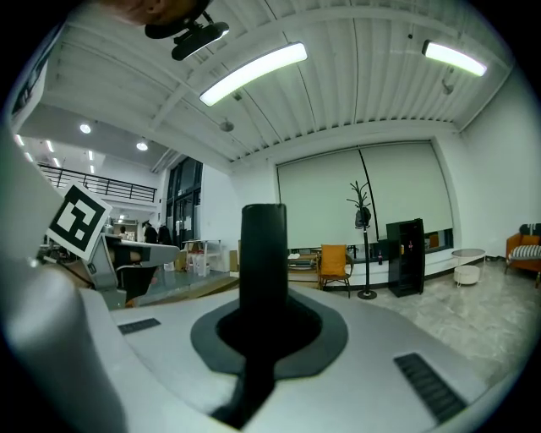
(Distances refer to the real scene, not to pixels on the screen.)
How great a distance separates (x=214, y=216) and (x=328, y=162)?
3006mm

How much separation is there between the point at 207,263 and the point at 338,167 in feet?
11.047

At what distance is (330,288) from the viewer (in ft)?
6.265

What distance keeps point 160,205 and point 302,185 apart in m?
6.705

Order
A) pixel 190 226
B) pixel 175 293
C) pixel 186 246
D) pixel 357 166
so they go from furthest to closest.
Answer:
pixel 190 226 > pixel 186 246 > pixel 357 166 > pixel 175 293

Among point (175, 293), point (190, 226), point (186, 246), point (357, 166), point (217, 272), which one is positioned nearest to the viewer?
point (175, 293)

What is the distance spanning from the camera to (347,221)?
6.787ft

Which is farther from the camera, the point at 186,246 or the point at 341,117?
the point at 186,246

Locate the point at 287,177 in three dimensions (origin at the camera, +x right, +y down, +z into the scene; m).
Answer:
(0.323, -0.887, 2.630)

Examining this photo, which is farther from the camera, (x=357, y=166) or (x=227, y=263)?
(x=227, y=263)

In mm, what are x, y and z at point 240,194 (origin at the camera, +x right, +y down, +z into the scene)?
(-760, -557, 2907)

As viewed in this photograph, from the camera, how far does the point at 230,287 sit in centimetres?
218.7

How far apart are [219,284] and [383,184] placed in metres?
3.530

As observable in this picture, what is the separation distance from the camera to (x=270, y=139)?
2.353m

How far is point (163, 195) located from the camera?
5.142 metres

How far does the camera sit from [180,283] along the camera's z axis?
183.2 cm

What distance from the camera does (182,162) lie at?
5147 millimetres

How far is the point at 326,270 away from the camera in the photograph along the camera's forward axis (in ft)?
5.799

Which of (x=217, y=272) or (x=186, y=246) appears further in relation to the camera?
(x=186, y=246)

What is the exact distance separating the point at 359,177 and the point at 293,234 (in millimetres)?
1678

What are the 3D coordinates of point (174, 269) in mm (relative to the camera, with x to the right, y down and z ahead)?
(-2564, 1327, 2698)

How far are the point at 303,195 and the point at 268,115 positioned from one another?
1.575 metres

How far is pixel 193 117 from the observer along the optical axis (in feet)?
4.899
